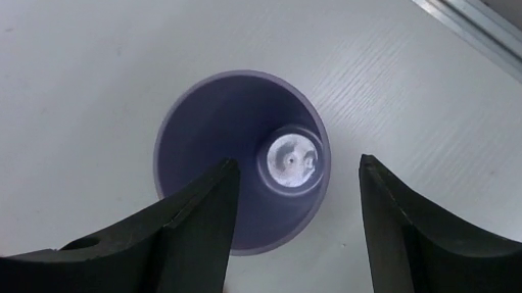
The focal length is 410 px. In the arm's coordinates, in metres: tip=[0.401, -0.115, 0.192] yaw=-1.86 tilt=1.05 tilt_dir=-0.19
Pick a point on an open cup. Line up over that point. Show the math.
Open cup: at (220, 142)
Going straight down, the gripper lands at: (344, 174)
Error right in the image ≈ -0.066 m
Error up in the image ≈ 0.019 m
Image right, in the arm's axes = (cos(yaw), sin(yaw)) = (cos(-1.86), sin(-1.86)) = (-0.285, -0.958)
Image up, in the arm's axes = (-sin(yaw), cos(yaw)) = (0.958, -0.285)
Move = error right * image right + error up * image up = -0.066 * (-0.285, -0.958) + 0.019 * (0.958, -0.285) = (0.037, 0.058) m
Target = tip + move = (0.401, -0.115) + (0.037, 0.058) = (0.438, -0.057) m
Length of the move = sqrt(0.037^2 + 0.058^2) = 0.069 m
Already lined up (within 0.02 m)? 0.069 >= 0.02, so no
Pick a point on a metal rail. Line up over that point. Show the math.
Metal rail: at (474, 30)
Going straight down, the gripper lands at: (344, 174)
Error right in the image ≈ 0.103 m
Error up in the image ≈ 0.109 m
Image right, in the arm's axes = (cos(yaw), sin(yaw)) = (cos(-1.86), sin(-1.86)) = (-0.285, -0.958)
Image up, in the arm's axes = (-sin(yaw), cos(yaw)) = (0.958, -0.285)
Move = error right * image right + error up * image up = 0.103 * (-0.285, -0.958) + 0.109 * (0.958, -0.285) = (0.075, -0.130) m
Target = tip + move = (0.401, -0.115) + (0.075, -0.130) = (0.476, -0.245) m
Length of the move = sqrt(0.075^2 + (-0.130)^2) = 0.150 m
Already lined up (within 0.02 m)? 0.150 >= 0.02, so no
